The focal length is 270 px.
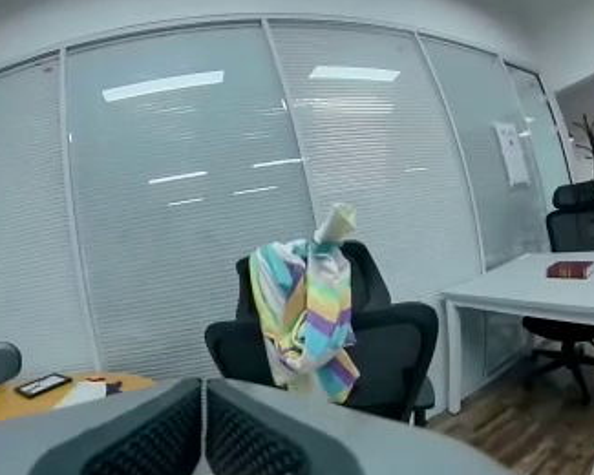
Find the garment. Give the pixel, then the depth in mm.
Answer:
(306,313), 446 mm

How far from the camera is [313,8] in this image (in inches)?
52.14

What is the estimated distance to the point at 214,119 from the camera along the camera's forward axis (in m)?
1.107

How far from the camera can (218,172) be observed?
3.620 feet

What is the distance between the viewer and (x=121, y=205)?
0.949m

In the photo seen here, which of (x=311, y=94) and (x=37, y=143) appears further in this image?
(x=311, y=94)

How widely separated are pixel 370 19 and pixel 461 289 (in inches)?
62.59

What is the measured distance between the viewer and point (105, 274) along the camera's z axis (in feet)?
2.989

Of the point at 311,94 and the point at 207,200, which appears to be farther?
the point at 311,94

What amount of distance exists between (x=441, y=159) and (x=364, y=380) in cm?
139.9

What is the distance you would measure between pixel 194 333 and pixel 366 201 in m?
0.979

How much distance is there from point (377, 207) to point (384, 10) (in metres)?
1.300

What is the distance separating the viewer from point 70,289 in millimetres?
850

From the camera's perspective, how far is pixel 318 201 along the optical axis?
1261 millimetres

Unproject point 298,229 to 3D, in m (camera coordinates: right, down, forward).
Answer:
(0.009, -0.035, 1.223)

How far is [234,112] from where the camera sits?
1.141m

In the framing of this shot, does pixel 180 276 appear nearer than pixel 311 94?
Yes

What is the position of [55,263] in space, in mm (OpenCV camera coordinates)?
(-956, 116, 830)
